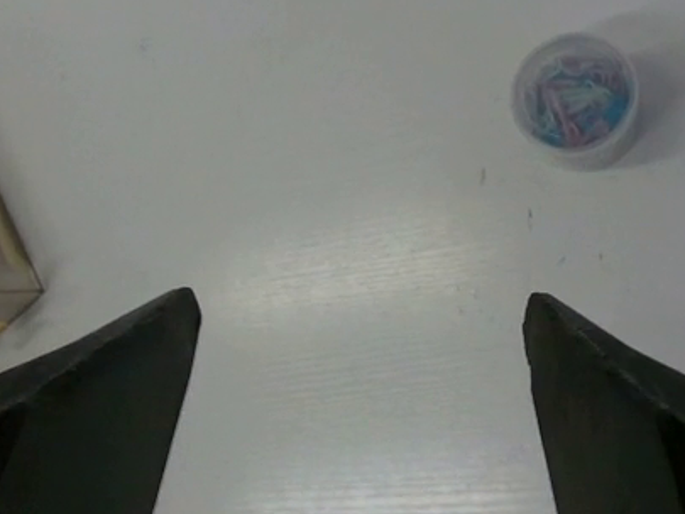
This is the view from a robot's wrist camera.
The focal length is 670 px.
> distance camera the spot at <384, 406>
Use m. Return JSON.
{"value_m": 0.400}
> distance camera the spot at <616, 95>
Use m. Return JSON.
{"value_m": 0.305}
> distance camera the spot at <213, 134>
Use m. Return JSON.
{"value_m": 0.460}
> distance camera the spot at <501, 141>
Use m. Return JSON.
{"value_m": 0.373}
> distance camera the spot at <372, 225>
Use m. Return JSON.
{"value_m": 0.407}
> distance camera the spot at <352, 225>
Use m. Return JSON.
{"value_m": 0.413}
